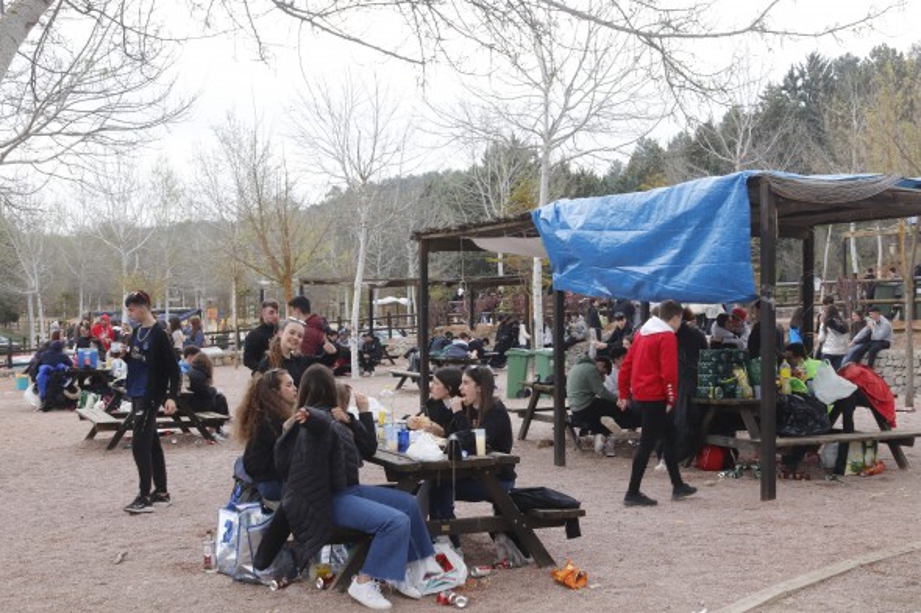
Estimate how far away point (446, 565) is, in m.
5.49
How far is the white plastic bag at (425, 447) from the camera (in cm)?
589.5
